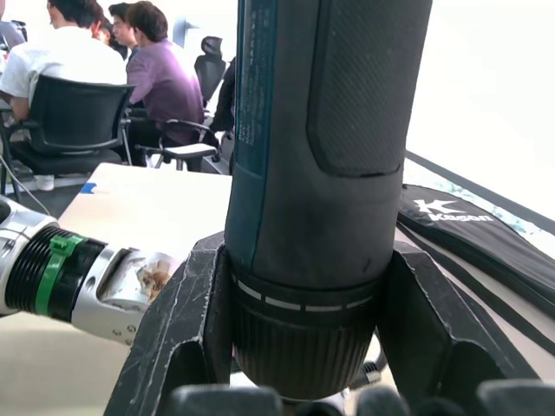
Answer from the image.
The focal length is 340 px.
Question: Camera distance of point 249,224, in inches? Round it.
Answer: 3 inches

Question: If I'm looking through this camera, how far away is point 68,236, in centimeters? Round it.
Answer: 22 centimeters

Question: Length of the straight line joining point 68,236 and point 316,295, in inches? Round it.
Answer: 8 inches

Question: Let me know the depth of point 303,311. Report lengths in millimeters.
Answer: 70 millimeters

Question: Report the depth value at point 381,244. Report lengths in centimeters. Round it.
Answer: 7 centimeters

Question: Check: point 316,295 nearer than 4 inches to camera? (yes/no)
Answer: yes

